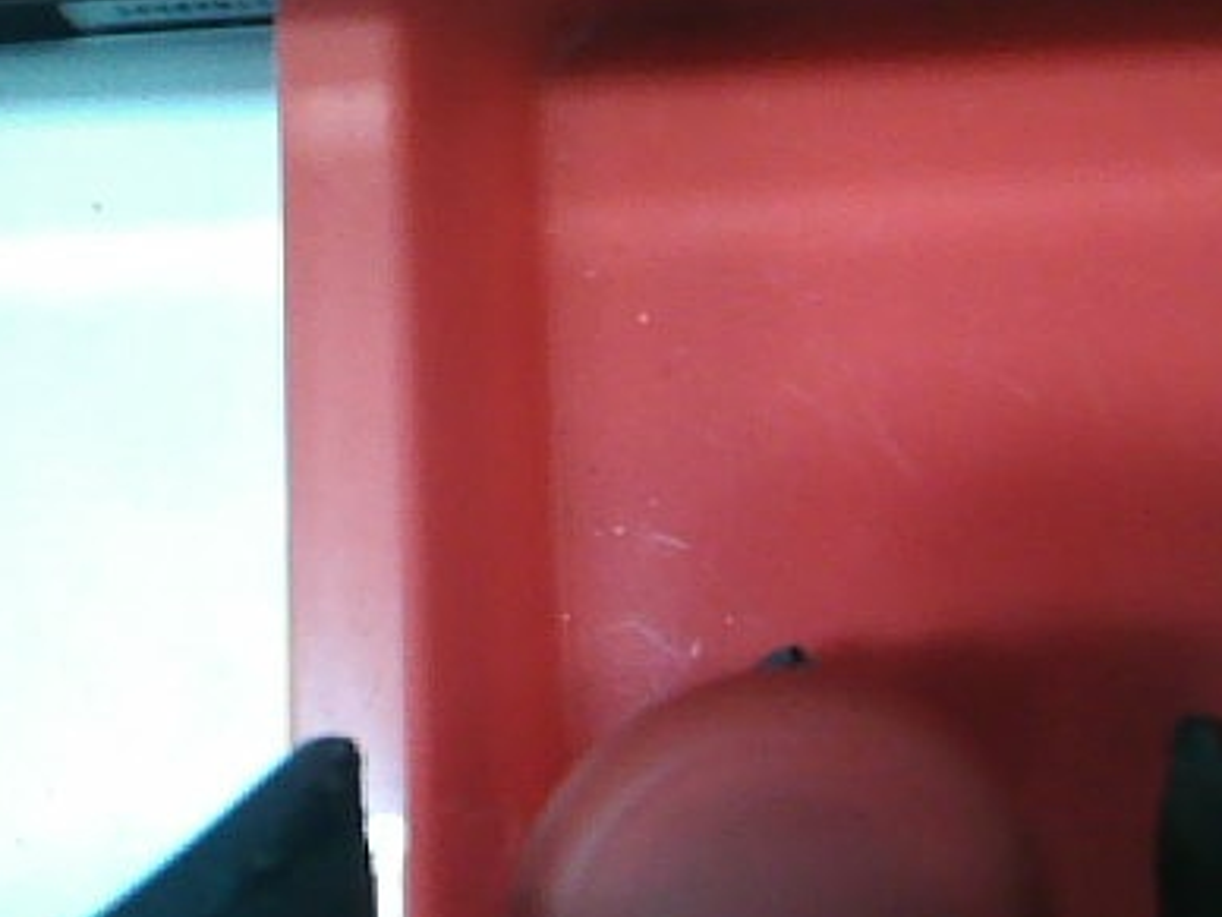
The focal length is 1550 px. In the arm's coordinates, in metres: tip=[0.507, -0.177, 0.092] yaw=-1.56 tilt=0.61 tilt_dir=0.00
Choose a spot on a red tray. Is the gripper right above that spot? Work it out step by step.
Red tray: at (1103, 316)
Spot straight below the gripper: (801, 849)
Error right in the image ≈ 0.040 m
Error up in the image ≈ 0.063 m
Image right, in the arm's axes = (cos(yaw), sin(yaw)) = (cos(-1.56), sin(-1.56)) = (0.011, -1.000)
Image up, in the arm's axes = (-sin(yaw), cos(yaw)) = (1.000, 0.011)
Move = error right × image right + error up × image up = 0.040 × (0.011, -1.000) + 0.063 × (1.000, 0.011) = (0.063, -0.039) m
Goal = tip + move = (0.507, -0.177) + (0.063, -0.039) = (0.570, -0.216) m
Distance to move = √(0.063² + (-0.039)²) = 0.074 m
Lined up (within 0.02 m)? 0.074 ≥ 0.02, so no
